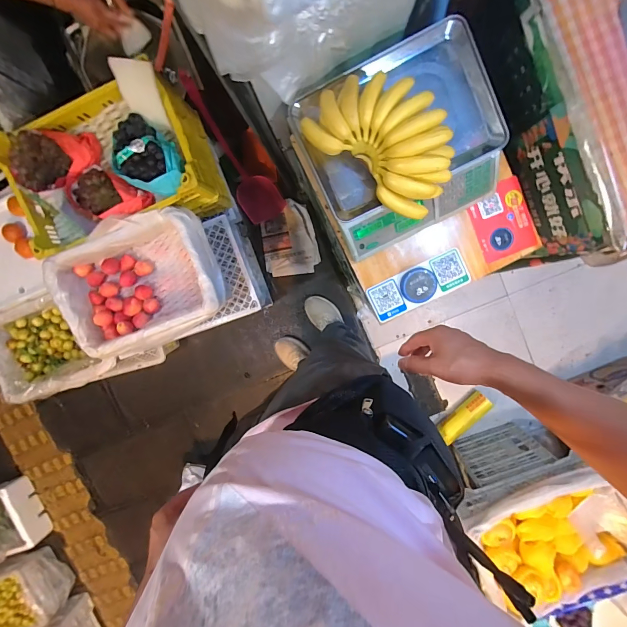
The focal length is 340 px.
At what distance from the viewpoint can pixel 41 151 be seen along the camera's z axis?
0.770 m

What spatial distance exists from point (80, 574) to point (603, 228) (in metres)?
2.507

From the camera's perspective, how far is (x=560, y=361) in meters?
1.405

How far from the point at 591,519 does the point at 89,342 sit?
5.243ft

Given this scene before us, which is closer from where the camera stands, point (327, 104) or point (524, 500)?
point (327, 104)

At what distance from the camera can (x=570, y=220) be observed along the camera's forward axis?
0.726 m

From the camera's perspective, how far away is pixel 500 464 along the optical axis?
1222 millimetres

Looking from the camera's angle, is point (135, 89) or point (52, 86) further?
point (52, 86)

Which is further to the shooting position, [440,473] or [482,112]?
[482,112]

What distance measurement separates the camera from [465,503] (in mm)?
1119

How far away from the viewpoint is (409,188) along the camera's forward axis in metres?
0.560

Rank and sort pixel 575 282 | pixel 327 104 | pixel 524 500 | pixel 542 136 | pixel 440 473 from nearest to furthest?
pixel 440 473 → pixel 327 104 → pixel 542 136 → pixel 524 500 → pixel 575 282

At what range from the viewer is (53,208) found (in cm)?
83.6

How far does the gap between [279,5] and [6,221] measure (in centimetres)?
123.5

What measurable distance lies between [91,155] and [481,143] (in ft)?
2.863

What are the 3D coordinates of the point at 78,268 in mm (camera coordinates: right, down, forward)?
(-612, -116, 878)

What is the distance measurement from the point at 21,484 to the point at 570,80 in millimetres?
2435

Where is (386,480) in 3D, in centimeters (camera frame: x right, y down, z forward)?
(7.0, 16.2, 32.5)

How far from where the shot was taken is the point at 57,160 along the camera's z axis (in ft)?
2.564

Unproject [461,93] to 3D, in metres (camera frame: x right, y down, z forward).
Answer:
(0.267, -0.398, 0.608)

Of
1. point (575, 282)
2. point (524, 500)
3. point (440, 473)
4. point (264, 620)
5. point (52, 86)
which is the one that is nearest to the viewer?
point (264, 620)

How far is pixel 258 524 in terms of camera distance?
26.3cm

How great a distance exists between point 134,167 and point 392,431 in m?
0.774
